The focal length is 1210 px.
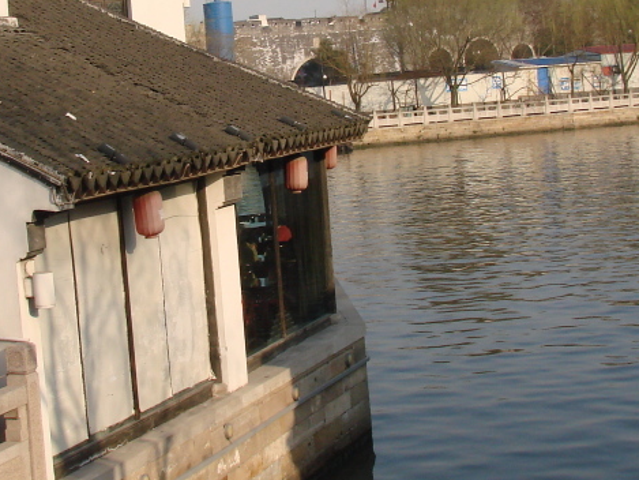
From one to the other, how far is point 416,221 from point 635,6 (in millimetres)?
43565

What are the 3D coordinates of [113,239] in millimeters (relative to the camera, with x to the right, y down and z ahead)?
(-1577, -6, 9219)

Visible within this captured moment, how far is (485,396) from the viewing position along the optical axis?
1493 cm

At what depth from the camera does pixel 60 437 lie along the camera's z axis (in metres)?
8.45

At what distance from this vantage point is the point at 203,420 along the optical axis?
9647 millimetres

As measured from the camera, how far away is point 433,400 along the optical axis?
49.0 ft

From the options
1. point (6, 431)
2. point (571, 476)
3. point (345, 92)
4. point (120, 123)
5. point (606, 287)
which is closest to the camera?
point (6, 431)

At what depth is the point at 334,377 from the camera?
1203cm

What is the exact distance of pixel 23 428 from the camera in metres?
7.63

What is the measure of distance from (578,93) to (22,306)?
188 feet

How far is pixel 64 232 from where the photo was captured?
8.59m

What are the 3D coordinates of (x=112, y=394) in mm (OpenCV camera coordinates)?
(-1553, 1152, 9107)

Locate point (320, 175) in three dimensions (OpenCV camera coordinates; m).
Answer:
(0.01, -0.70, 13.07)

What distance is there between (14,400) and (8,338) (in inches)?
24.9

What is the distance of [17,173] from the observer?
25.4 feet

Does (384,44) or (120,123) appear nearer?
(120,123)

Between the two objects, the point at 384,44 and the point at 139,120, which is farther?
the point at 384,44

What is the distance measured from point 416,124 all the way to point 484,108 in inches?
170

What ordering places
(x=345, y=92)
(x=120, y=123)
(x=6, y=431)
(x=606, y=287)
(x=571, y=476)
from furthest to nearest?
(x=345, y=92) > (x=606, y=287) > (x=571, y=476) > (x=120, y=123) > (x=6, y=431)

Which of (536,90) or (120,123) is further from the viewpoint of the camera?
(536,90)

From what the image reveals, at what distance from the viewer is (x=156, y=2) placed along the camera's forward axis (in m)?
17.0

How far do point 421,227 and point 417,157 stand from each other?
65.0ft

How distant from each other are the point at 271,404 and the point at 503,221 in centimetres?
1981
